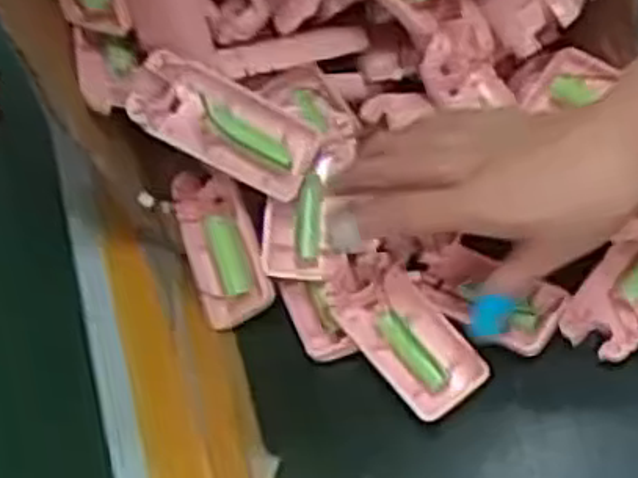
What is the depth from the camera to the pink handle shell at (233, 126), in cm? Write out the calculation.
Edges: (132, 76), (309, 169)
True size parallel to the image plane ≈ 10.6 cm
Size in pixels = √((309 - 132)² + (169 - 76)²) = 200 px
Focal length ≈ 1010 px
Depth = focal length × true size / size in pixels = 1010 × 10.6 / 200 = 53.5 cm
